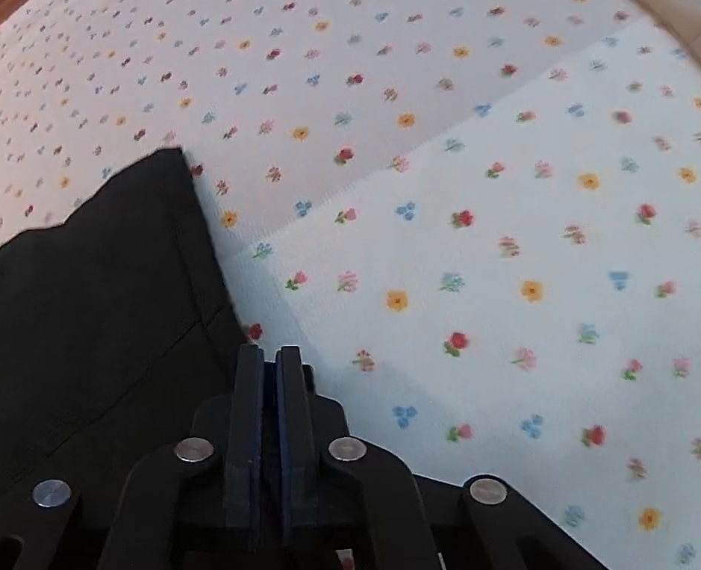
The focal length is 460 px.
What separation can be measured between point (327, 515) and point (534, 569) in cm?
3.6

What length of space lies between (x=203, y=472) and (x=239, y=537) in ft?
0.044

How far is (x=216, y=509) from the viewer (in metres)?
0.067

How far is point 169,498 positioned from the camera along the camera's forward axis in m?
0.064

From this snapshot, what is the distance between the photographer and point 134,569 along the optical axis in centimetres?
4.9

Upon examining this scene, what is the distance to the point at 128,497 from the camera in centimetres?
6.2

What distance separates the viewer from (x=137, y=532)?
2.19 inches

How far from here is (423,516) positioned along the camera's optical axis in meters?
0.067

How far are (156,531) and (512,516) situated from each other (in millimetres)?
55

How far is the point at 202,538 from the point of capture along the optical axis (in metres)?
0.065

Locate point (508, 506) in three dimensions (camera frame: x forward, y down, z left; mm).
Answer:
(71, 37, -28)

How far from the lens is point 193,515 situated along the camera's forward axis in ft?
0.214

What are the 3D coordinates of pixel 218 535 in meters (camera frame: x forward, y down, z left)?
(0.065, 0.040, 0.019)

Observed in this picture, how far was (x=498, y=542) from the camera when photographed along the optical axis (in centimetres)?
6.2

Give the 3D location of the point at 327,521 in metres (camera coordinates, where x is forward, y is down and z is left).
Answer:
(0.069, 0.038, 0.002)
